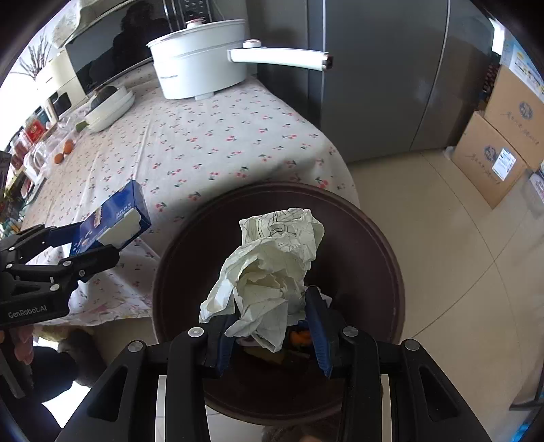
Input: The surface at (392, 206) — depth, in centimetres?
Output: 54.7 cm.
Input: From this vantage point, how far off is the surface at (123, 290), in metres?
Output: 0.262 m.
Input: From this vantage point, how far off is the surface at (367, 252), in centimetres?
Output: 22.2 cm.
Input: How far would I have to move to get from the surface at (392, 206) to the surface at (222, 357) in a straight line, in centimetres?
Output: 62.4 cm.
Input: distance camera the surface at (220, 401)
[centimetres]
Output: 14.1 cm.
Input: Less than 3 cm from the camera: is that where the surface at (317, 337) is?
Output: No.
